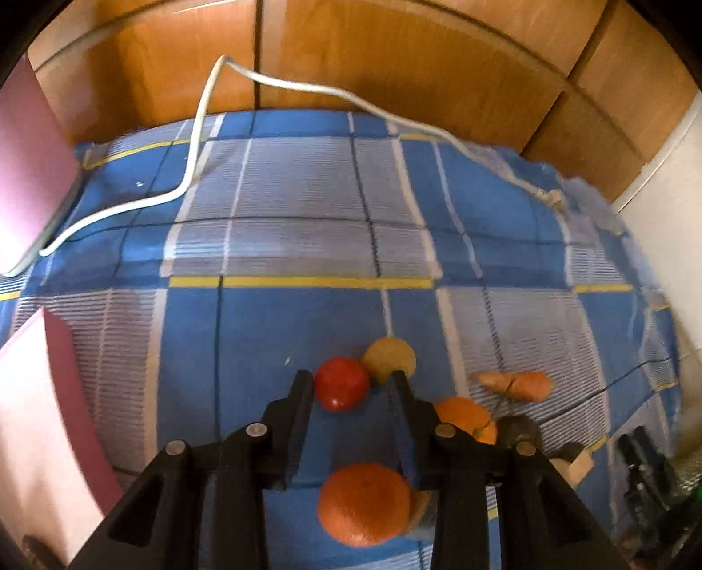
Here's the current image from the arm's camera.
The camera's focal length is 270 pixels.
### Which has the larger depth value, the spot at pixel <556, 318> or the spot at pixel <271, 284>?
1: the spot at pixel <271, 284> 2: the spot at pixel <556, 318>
2

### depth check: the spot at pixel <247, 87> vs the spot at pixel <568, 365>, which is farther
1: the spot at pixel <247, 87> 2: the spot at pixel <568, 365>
1

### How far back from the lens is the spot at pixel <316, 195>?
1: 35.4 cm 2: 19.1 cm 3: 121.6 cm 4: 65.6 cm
2

